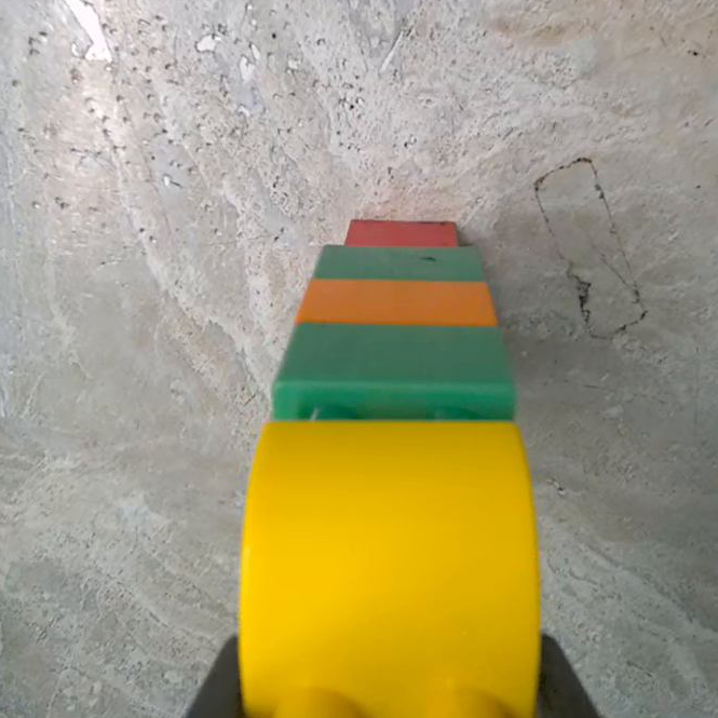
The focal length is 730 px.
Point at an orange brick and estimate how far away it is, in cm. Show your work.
Position in the image: (338, 302)
Edges: (303, 301), (493, 304)
Size in pixels = sqrt((493 - 303)**2 + (304 - 301)**2) = 190 px
Real size ~ 3.2 cm
Depth = focal length * real size / size in pixels = 730 * 3.2 / 190 = 12.3 cm
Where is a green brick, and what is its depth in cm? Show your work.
Position in the image: (360, 369)
Edges: (280, 371), (511, 371)
Size in pixels = 511 - 280 = 231 px
Real size ~ 3.2 cm
Depth = focal length * real size / size in pixels = 730 * 3.2 / 231 = 10.1 cm
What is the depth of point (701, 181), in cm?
22.0
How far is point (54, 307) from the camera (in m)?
0.239
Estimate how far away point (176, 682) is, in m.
0.284
